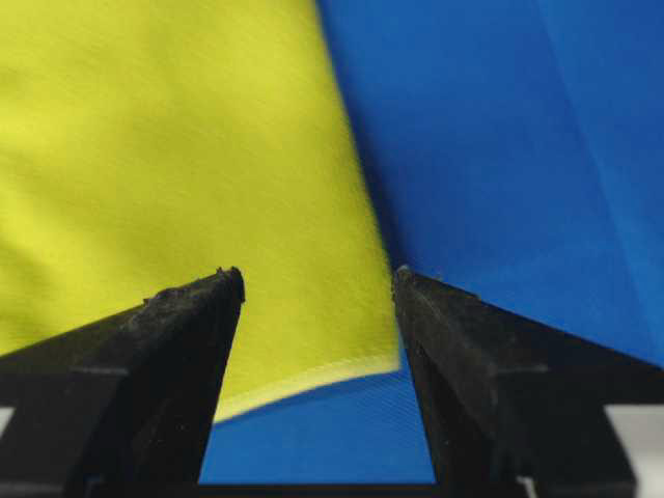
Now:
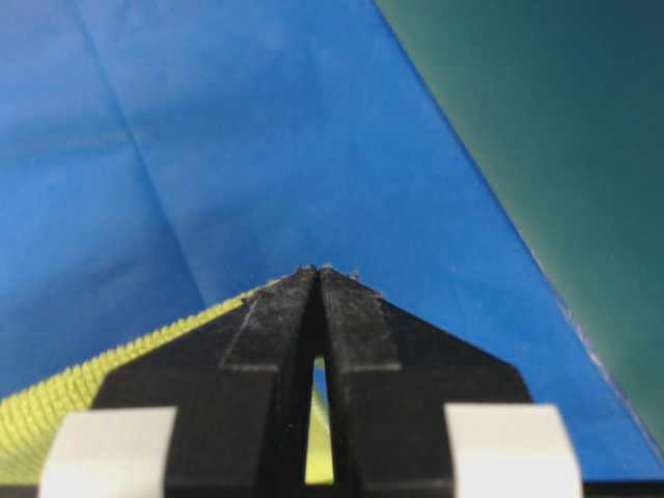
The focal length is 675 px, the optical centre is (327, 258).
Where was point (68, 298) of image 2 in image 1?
out of view
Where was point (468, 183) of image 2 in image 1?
out of view
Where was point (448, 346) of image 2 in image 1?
on the gripper
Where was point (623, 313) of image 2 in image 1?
out of view
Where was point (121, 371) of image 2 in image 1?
on the gripper
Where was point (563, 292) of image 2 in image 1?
out of view
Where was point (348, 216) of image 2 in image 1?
out of view
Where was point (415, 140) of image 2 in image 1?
out of view
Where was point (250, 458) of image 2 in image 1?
on the gripper
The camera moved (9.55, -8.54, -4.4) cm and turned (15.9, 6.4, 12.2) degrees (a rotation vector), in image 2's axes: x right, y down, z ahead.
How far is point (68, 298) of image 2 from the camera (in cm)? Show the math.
Same point in image 1: out of view, so can't triangulate
Depth ≈ 36.0 cm
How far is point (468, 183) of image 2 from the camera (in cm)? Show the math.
Same point in image 1: out of view, so can't triangulate
Depth ≈ 40.0 cm
